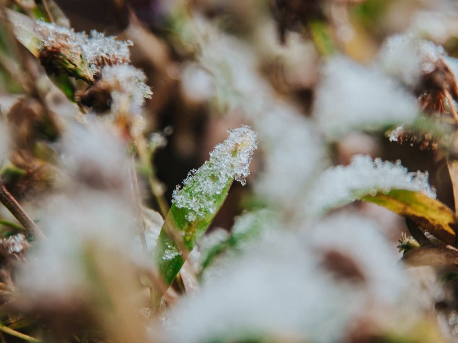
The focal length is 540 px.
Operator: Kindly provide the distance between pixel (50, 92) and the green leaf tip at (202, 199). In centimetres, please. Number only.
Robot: 4.5
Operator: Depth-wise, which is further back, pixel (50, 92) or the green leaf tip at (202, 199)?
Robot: pixel (50, 92)
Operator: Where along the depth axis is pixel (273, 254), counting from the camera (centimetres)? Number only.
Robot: 9.3
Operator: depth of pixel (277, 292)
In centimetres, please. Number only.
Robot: 8.6
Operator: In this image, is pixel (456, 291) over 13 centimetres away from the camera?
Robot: No.
